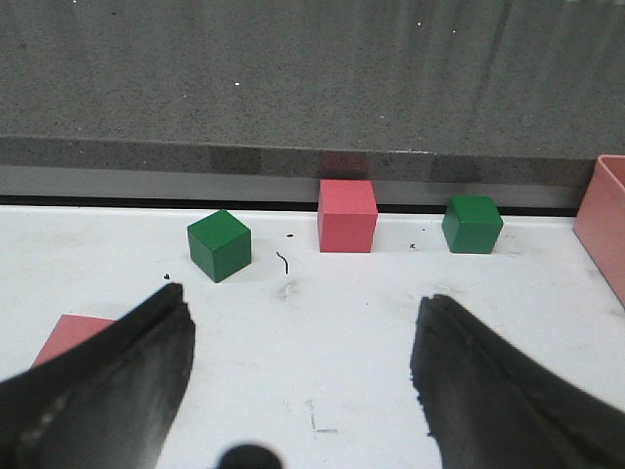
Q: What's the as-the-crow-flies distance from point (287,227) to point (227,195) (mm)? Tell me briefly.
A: ~85 mm
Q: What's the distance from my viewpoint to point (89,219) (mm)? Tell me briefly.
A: 566 mm or so.
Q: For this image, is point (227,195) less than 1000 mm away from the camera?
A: Yes
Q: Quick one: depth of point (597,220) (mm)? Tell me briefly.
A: Approximately 548 mm.
